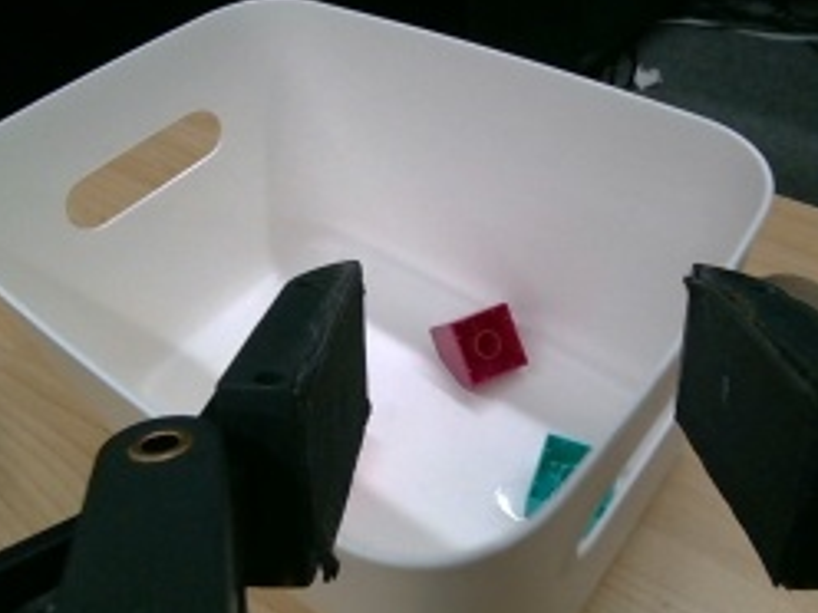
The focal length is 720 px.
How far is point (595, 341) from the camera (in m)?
0.341
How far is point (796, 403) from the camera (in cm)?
7.5
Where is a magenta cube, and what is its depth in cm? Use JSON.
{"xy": [479, 347], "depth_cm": 33.8}
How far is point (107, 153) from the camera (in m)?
0.308
